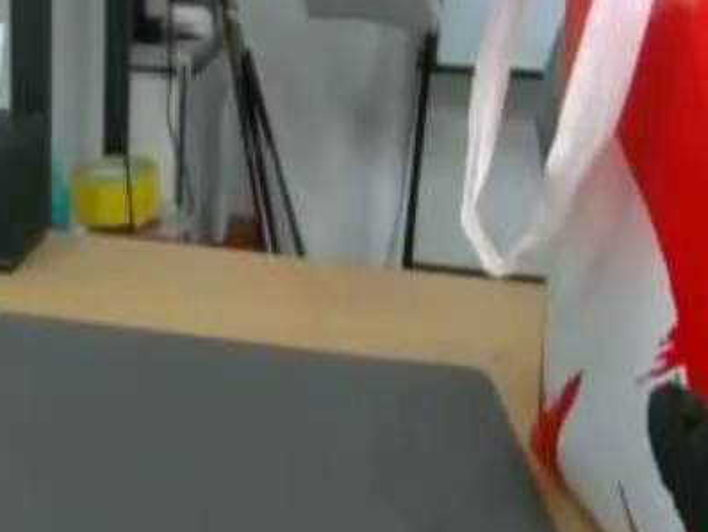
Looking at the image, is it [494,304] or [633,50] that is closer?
[633,50]

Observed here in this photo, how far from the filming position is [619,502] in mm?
404

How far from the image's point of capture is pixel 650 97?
35.9cm

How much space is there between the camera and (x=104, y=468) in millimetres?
453

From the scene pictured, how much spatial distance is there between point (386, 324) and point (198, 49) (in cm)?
167.9

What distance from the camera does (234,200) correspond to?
2951 millimetres

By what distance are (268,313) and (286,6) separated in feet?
7.559

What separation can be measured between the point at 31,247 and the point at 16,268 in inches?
1.96

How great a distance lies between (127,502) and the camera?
0.428 meters

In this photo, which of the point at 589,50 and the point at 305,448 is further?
the point at 305,448

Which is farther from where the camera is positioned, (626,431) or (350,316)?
(350,316)

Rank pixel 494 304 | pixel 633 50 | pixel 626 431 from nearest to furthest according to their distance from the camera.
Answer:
pixel 633 50 < pixel 626 431 < pixel 494 304

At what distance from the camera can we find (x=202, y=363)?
1.951 ft

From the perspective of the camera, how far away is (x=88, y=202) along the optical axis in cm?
106.3

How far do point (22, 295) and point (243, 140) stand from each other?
213.1 centimetres

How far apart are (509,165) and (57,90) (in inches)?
80.24

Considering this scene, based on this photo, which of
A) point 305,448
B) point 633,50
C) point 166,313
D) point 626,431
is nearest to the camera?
point 633,50

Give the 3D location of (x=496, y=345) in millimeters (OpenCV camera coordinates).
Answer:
(112, 50, 709)

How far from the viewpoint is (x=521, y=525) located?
46.3 cm

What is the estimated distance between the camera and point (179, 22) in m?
2.339

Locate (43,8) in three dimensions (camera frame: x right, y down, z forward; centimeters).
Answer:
(-34.9, -21.7, 95.2)

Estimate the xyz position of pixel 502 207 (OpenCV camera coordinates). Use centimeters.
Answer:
(47.9, -13.3, 298.7)

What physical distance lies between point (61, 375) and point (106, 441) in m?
0.086
